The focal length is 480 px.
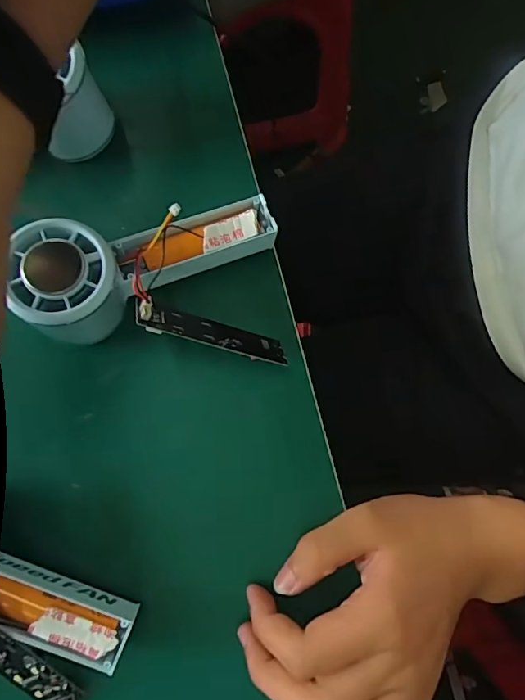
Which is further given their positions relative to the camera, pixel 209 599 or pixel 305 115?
pixel 305 115

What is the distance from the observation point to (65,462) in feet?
0.937

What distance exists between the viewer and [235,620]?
0.270m

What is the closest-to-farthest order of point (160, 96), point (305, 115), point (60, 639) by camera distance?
point (60, 639), point (160, 96), point (305, 115)

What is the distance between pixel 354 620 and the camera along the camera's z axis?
23.6 cm

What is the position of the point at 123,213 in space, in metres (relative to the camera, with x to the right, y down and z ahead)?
(-0.091, -0.089, 0.314)

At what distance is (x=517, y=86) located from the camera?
43.7 cm

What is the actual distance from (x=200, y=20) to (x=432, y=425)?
380 millimetres

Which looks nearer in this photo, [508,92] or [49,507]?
[49,507]

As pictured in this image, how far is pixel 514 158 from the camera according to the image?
1.372 ft

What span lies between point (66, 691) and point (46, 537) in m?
0.077

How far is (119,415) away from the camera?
0.296 metres

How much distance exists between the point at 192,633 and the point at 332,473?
116 mm

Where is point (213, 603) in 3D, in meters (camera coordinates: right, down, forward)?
(-0.027, 0.142, 0.273)

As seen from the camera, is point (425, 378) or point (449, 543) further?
point (425, 378)

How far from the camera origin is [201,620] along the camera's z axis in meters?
0.270

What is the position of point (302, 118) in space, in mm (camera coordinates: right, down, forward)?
(85, -493, 1016)

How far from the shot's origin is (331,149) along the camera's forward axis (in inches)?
44.18

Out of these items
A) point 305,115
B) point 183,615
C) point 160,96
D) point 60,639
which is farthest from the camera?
point 305,115

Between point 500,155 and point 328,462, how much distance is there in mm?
334

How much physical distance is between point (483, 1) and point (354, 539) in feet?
5.801

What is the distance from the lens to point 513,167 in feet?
1.358

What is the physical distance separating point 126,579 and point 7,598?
5.9cm
